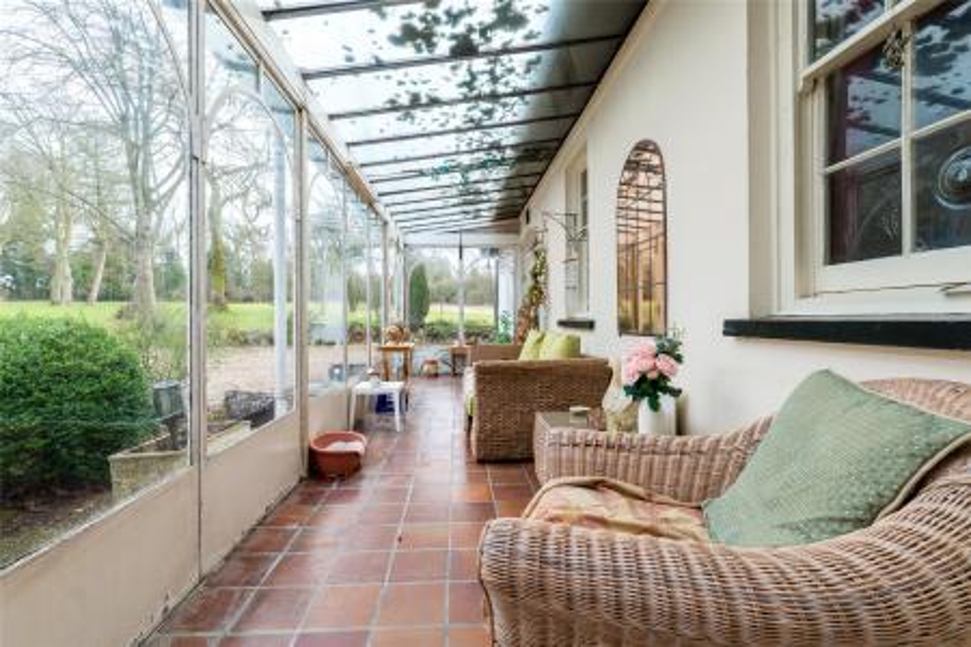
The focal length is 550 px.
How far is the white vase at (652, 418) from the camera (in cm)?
242.8
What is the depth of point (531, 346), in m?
5.023
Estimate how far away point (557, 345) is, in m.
4.117
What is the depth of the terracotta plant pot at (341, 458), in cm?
344.3
